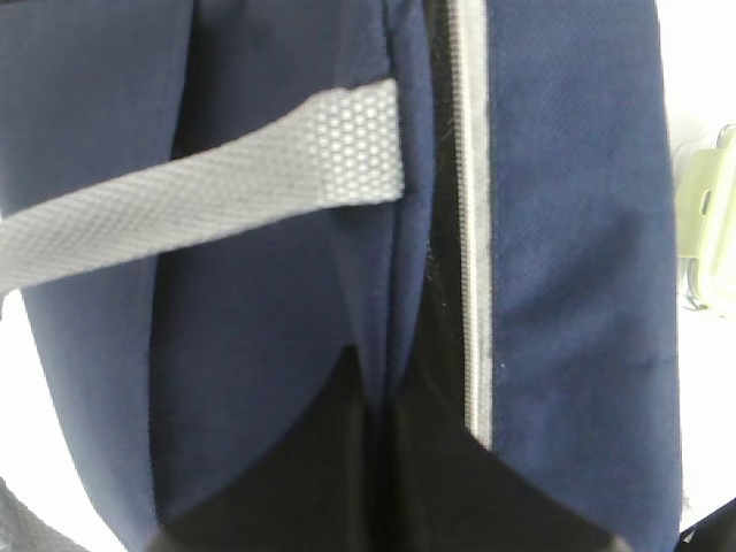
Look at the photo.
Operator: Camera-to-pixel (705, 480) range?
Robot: approx. 516 mm
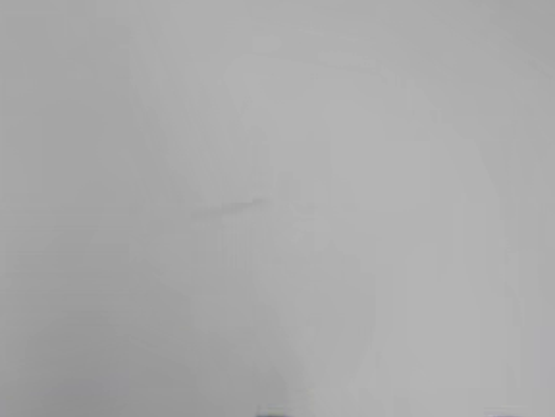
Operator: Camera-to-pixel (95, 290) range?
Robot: approx. 380 mm
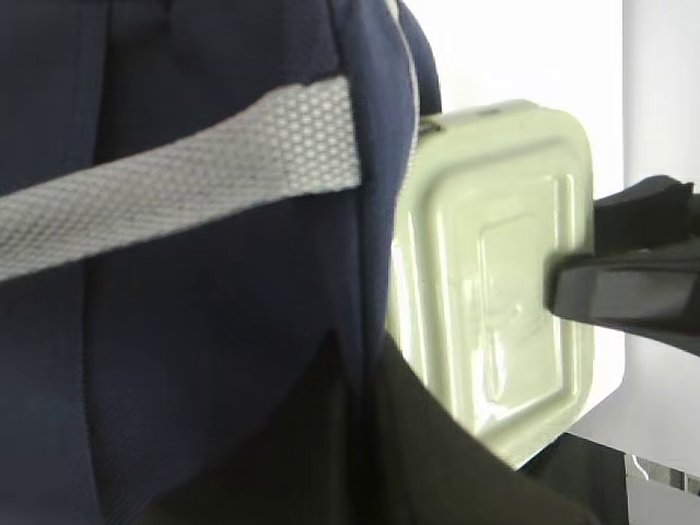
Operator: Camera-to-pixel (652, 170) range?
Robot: approx. 741 mm
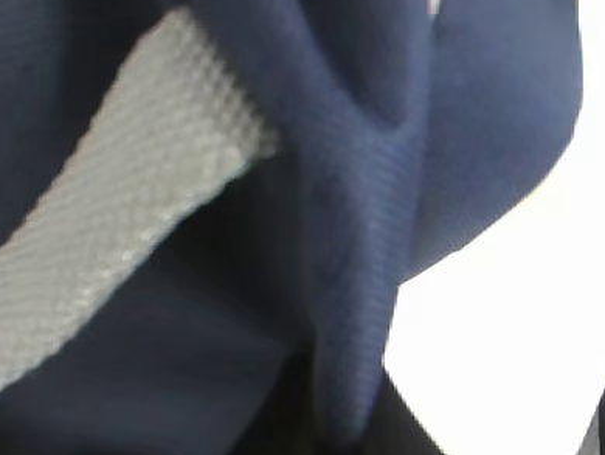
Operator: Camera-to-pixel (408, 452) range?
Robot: approx. 87 mm
